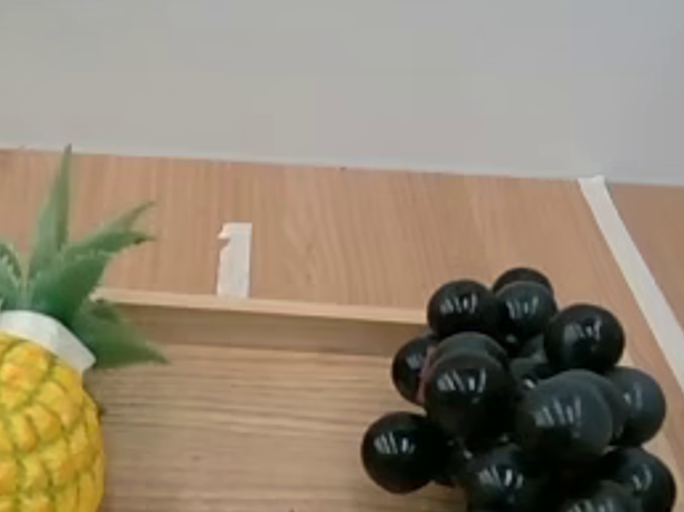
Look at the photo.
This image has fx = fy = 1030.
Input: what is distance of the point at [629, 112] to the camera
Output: Around 48.4 centimetres.
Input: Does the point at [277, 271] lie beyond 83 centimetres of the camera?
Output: no
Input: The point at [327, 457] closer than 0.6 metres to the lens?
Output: yes
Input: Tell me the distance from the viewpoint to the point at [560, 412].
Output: Its depth is about 22.8 centimetres.
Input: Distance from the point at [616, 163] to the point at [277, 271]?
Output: roughly 18.3 centimetres
